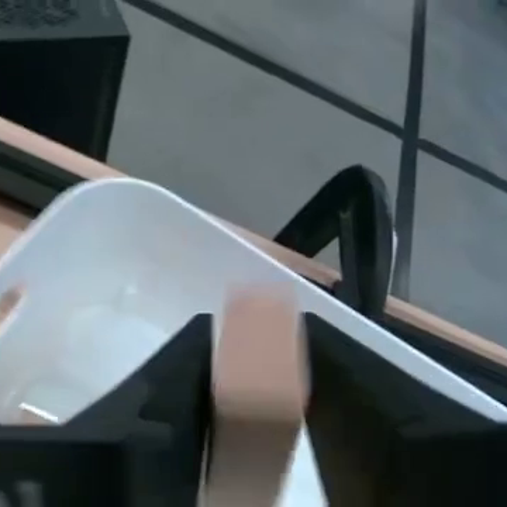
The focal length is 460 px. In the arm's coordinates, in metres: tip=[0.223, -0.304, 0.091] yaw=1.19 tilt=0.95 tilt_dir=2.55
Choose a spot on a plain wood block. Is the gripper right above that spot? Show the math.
Plain wood block: at (259, 354)
Going straight down, the gripper lands at: (255, 332)
Gap right in the picture ~ -0.007 m
Gap up in the picture ~ -0.012 m
Picture right, in the arm's axes = (cos(yaw), sin(yaw)) = (cos(1.19), sin(1.19)) = (0.372, 0.928)
Picture up, in the arm's axes = (-sin(yaw), cos(yaw)) = (-0.928, 0.372)
Move = gap right * picture right + gap up * picture up = -0.007 * (0.372, 0.928) + (-0.012) * (-0.928, 0.372) = (0.009, -0.011) m
New position = tip + move = (0.223, -0.304) + (0.009, -0.011) = (0.232, -0.315) m
Length of the move = sqrt(0.009**2 + (-0.011)**2) = 0.014 m
Lined up (within 0.02 m)? 0.014 < 0.02, so yes
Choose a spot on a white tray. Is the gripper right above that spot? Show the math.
White tray: at (107, 233)
Going straight down, the gripper lands at: (255, 332)
Gap right in the picture ~ -0.036 m
Gap up in the picture ~ 0.042 m
Picture right, in the arm's axes = (cos(yaw), sin(yaw)) = (cos(1.19), sin(1.19)) = (0.372, 0.928)
Picture up, in the arm's axes = (-sin(yaw), cos(yaw)) = (-0.928, 0.372)
Move = gap right * picture right + gap up * picture up = -0.036 * (0.372, 0.928) + 0.042 * (-0.928, 0.372) = (-0.052, -0.018) m
New position = tip + move = (0.223, -0.304) + (-0.052, -0.018) = (0.171, -0.322) m
Length of the move = sqrt((-0.052)**2 + (-0.018)**2) = 0.055 m
Lined up (within 0.02 m)? 0.055 >= 0.02, so no
